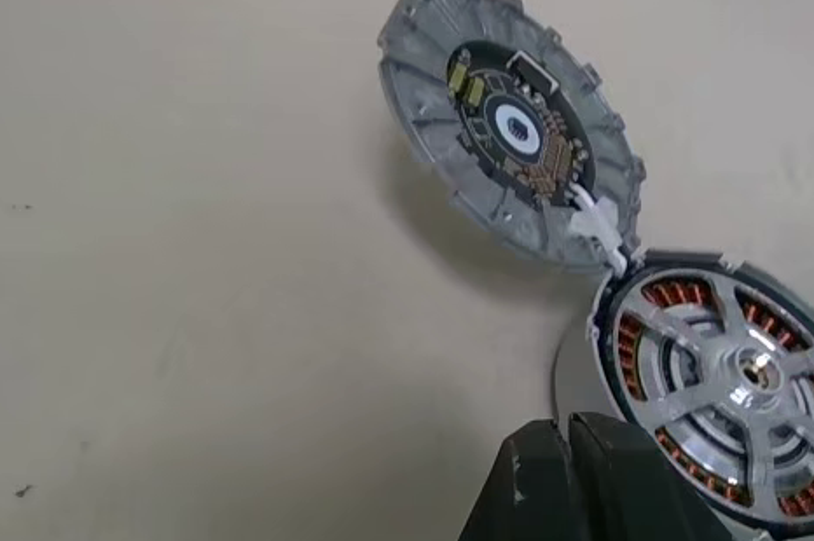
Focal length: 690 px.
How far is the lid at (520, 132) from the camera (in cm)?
18.1
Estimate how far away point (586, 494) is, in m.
0.078
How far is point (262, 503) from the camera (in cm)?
14.5
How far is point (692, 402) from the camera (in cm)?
17.2
